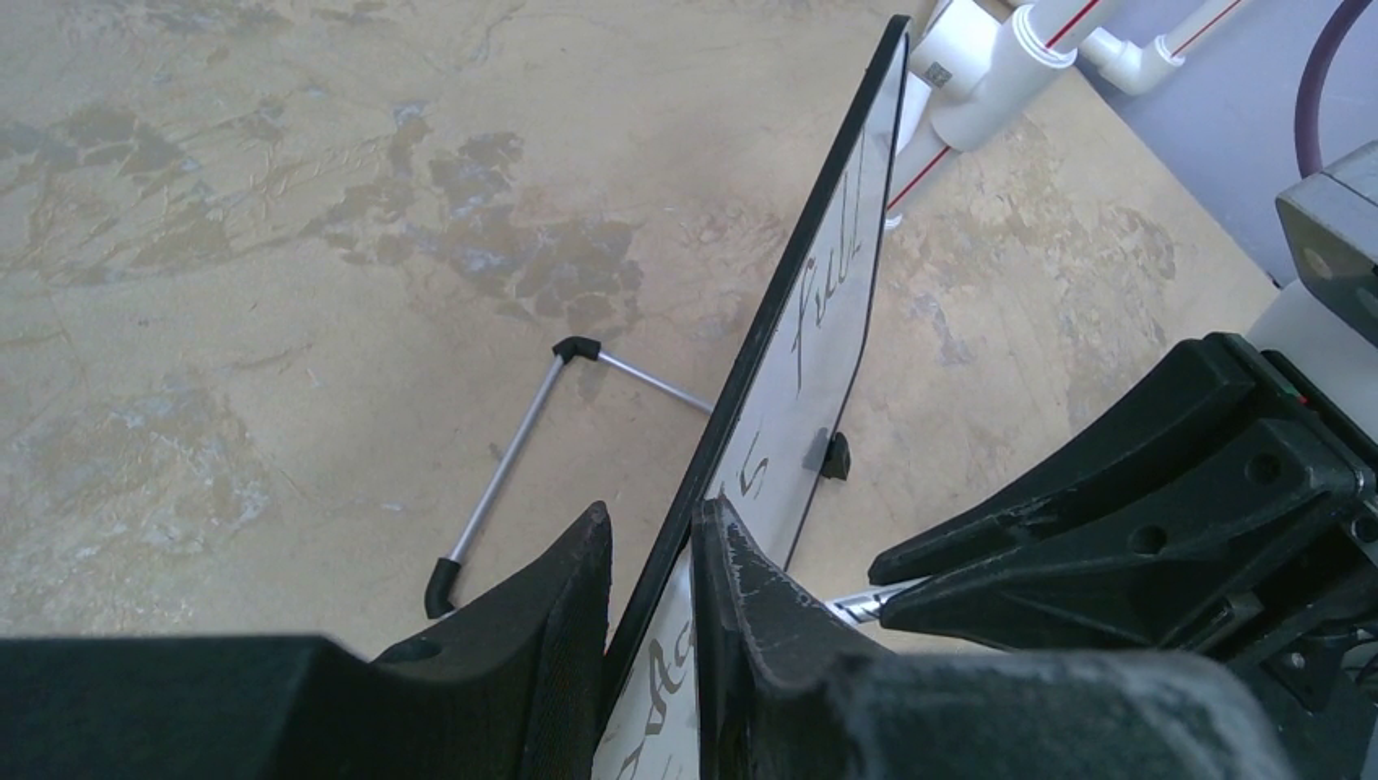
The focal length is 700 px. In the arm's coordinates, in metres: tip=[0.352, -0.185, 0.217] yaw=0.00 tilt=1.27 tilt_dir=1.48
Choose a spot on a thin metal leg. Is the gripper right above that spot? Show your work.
Thin metal leg: at (610, 358)
Going straight down, the gripper lands at: (662, 510)
Error right in the picture ≈ 0.020 m, after correcting for the viewing angle (in raw pixels, the point is left of the landing spot)
Error up in the picture ≈ 0.135 m
Picture right, in the arm's axes = (cos(yaw), sin(yaw)) = (cos(0.00), sin(0.00)) = (1.000, 0.000)
Picture up, in the arm's axes = (-sin(yaw), cos(yaw)) = (0.000, 1.000)
Move = error right * picture right + error up * picture up = 0.020 * (1.000, 0.000) + 0.135 * (0.000, 1.000) = (0.020, 0.135) m
New position = tip + move = (0.352, -0.185) + (0.020, 0.135) = (0.372, -0.050) m
Length of the move = sqrt(0.020^2 + 0.135^2) = 0.136 m
Lined up (within 0.02 m)? 0.136 >= 0.02, so no
